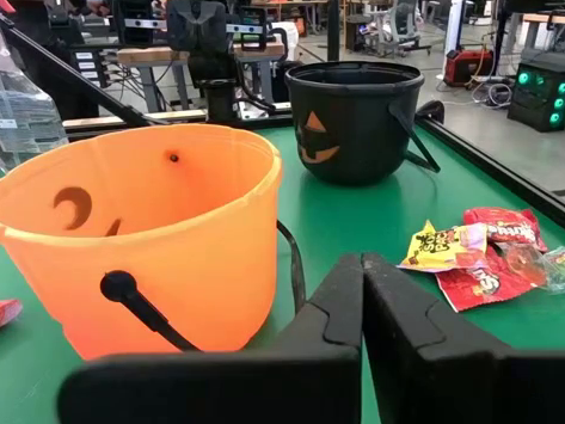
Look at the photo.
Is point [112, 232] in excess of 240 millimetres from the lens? Yes.
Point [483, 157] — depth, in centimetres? 53.7
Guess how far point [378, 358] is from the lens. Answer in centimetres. 8.2
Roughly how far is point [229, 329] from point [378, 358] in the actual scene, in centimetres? 18.5
